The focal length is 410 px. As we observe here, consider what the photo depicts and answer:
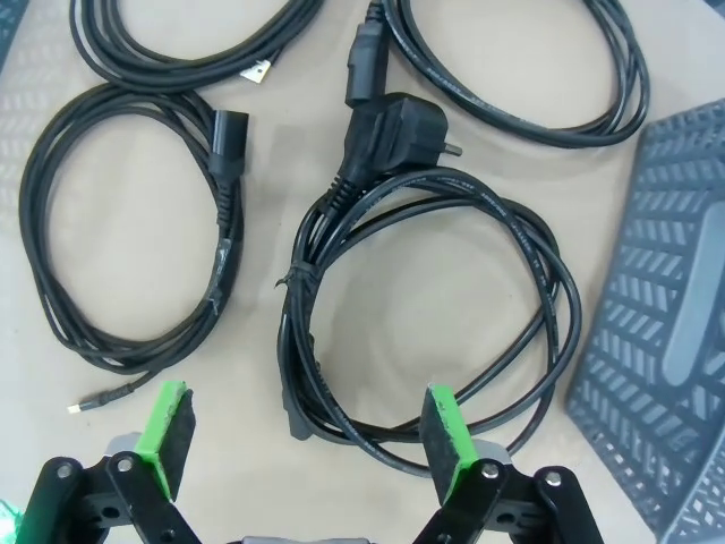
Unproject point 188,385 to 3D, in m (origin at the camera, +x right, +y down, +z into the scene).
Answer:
(-0.103, 0.061, 0.225)

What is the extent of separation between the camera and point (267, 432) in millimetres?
231

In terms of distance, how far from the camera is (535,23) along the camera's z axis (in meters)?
0.19

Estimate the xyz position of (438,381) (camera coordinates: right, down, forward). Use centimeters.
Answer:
(4.3, 5.6, 22.7)

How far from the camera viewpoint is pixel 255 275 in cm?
21.4

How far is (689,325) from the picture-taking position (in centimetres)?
13.8

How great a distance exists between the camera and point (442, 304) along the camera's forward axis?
21.9 centimetres

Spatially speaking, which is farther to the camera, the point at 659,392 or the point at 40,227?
the point at 40,227

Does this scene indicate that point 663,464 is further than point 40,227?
No

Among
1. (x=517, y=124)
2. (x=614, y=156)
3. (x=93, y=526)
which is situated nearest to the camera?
(x=93, y=526)

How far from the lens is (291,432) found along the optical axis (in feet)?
0.69

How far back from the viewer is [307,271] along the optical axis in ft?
0.58

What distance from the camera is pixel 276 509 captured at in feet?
0.80

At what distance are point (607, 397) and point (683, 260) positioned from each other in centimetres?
8.3

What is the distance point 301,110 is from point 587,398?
0.22 meters

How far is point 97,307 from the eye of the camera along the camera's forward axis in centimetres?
21.5

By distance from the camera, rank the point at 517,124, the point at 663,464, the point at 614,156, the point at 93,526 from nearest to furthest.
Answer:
the point at 93,526 < the point at 663,464 < the point at 517,124 < the point at 614,156

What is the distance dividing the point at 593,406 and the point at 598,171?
0.13 meters

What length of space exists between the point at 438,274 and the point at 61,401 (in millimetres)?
267

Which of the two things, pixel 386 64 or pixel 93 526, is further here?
pixel 386 64

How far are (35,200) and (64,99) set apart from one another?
6.5 cm

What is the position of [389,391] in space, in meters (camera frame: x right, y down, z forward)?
(0.015, 0.061, 0.227)

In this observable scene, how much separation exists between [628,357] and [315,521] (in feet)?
0.71
